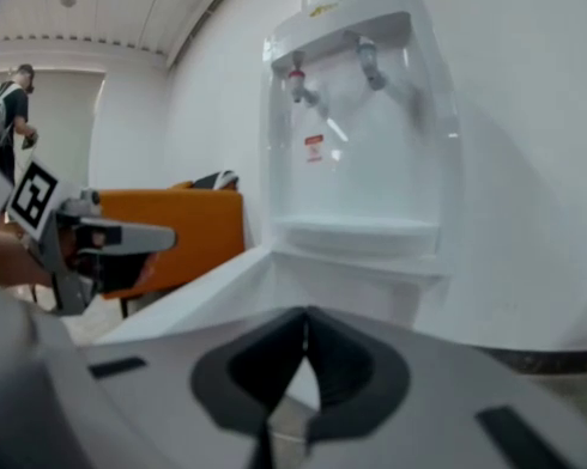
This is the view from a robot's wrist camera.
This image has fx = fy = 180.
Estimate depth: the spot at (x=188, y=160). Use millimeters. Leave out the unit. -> 1442
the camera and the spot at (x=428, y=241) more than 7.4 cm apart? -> Yes.
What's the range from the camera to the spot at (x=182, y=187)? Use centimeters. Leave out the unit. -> 116
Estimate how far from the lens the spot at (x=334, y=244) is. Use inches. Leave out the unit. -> 9
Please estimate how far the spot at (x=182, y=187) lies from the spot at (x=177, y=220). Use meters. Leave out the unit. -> 0.65
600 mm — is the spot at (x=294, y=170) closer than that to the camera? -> Yes.
